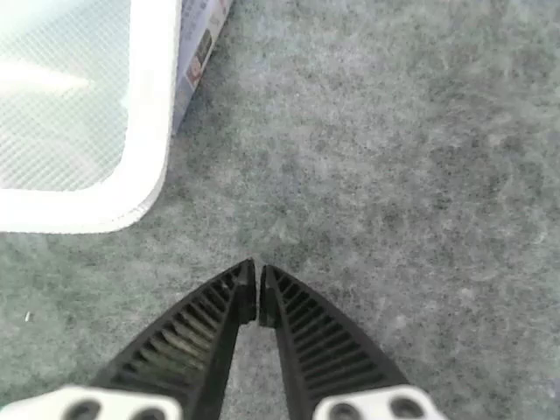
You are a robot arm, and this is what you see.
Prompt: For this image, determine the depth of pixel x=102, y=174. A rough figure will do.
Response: 0.15 m

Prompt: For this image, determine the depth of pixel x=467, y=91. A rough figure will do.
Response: 0.15 m

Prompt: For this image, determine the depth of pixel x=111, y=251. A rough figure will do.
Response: 0.15 m

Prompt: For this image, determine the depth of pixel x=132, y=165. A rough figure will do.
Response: 0.12 m

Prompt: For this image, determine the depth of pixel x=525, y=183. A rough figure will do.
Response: 0.15 m

